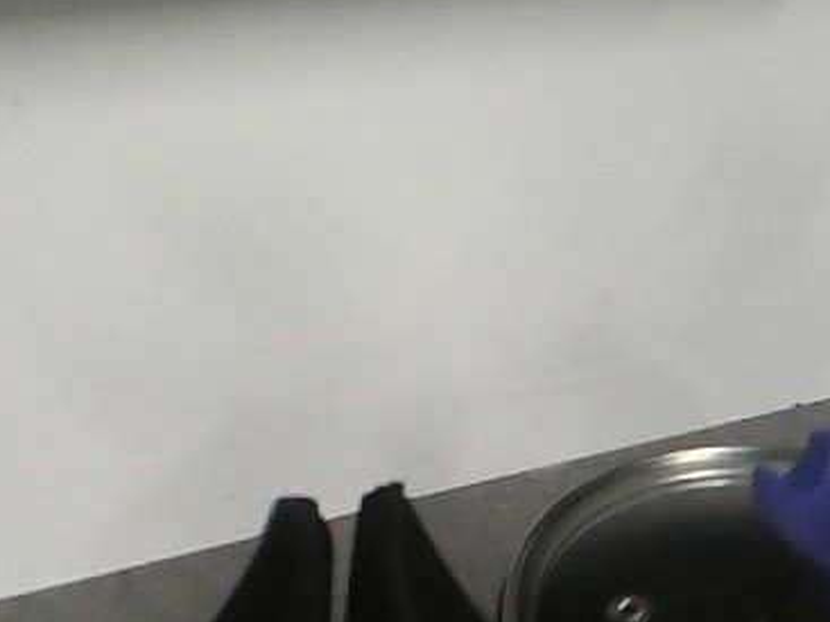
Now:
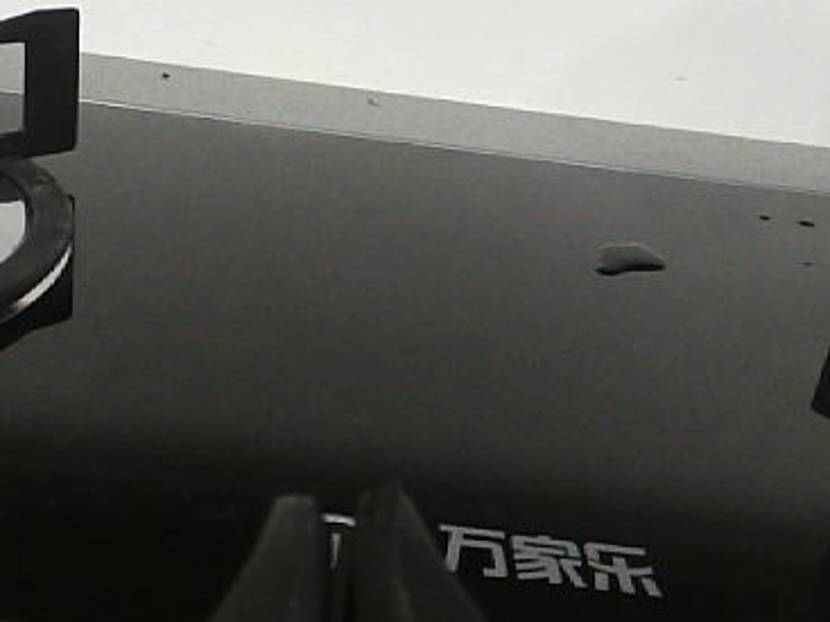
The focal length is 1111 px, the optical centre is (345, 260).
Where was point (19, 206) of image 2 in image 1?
out of view
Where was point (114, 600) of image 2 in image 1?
out of view
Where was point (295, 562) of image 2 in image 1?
on the gripper
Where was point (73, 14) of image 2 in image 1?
out of view
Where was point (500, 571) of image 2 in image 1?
out of view
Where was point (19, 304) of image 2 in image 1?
out of view
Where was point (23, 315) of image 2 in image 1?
out of view
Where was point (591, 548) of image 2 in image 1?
out of view
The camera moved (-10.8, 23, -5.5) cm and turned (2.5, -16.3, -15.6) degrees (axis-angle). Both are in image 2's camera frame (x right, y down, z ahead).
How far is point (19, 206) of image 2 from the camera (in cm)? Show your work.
Match in image 1: out of view, so can't triangulate
Estimated depth ≈ 35.9 cm
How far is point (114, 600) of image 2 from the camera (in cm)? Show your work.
Match in image 1: out of view, so can't triangulate
Estimated depth ≈ 21.6 cm
